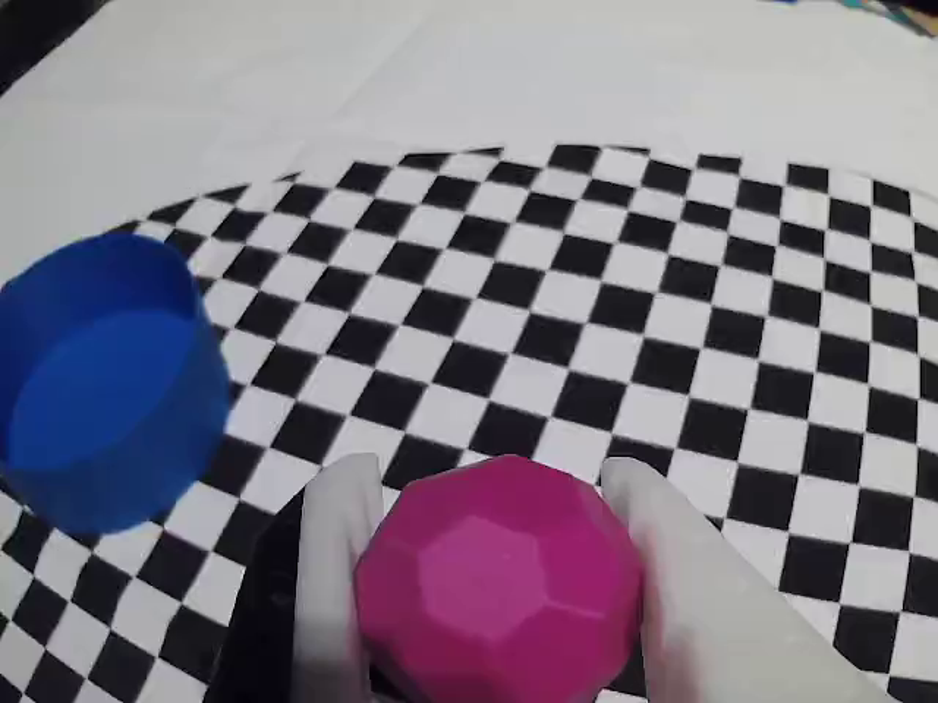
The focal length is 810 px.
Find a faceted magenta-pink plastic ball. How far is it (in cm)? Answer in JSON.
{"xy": [500, 571], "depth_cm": 8.2}
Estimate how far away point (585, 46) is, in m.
0.398
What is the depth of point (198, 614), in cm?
20.5
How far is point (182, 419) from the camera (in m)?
0.220
